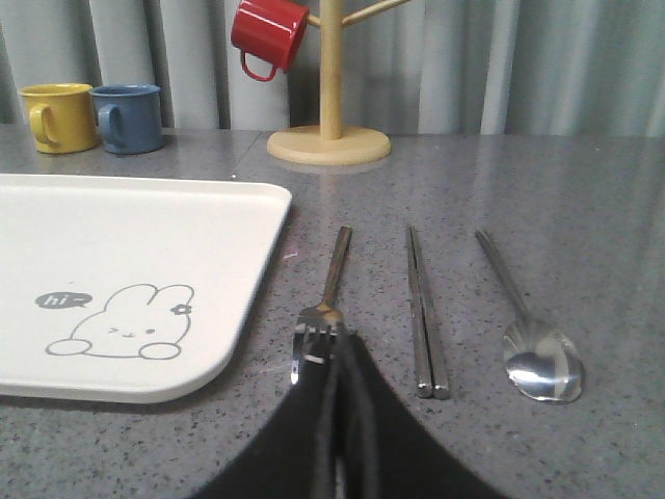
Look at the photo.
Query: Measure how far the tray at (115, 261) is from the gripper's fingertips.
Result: About 26.9 centimetres straight-line.
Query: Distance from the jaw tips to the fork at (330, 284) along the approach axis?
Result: About 18.8 centimetres.
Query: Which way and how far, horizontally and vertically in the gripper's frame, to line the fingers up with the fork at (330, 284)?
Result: You'd move 0.3 centimetres to the left and 6.7 centimetres down.
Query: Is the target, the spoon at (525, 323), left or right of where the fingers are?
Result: right
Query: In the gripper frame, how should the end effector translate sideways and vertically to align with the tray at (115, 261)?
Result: Aligning the claw with the tray at (115, 261) in the gripper's frame takes 14.7 centimetres to the left and 6.4 centimetres down.
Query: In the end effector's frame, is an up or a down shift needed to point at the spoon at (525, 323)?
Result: Move the gripper down.
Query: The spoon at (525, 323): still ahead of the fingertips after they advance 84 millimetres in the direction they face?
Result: yep
